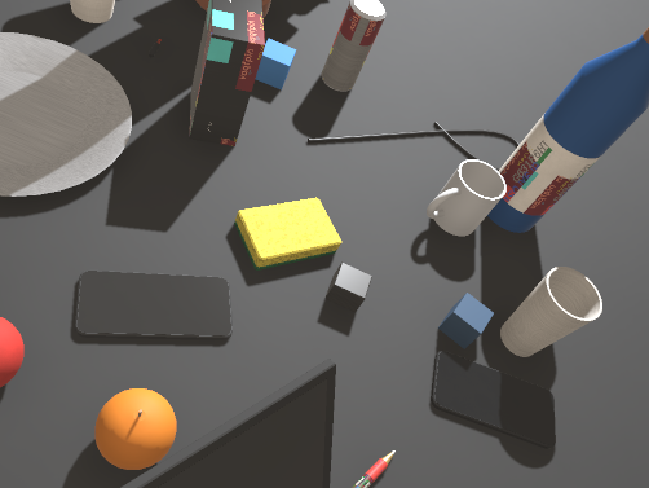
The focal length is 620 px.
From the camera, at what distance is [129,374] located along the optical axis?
590 mm

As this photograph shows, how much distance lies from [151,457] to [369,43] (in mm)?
628

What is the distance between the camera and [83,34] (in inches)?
33.16

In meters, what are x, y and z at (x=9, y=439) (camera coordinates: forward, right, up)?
(0.523, -0.269, -0.167)

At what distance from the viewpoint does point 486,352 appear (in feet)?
2.45

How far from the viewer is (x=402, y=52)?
3.508 feet

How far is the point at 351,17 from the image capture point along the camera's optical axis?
859 millimetres

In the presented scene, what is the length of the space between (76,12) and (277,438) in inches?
27.15

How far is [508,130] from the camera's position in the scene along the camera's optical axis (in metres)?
1.03

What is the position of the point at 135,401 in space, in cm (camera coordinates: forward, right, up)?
(51.5, -15.9, -13.2)

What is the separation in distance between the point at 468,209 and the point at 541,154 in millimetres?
112

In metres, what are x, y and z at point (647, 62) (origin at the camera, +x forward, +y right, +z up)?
(0.694, 0.353, 0.198)

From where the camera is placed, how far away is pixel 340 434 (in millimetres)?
625

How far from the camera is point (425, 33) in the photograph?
3.709 ft

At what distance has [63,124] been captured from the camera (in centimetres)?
73.5
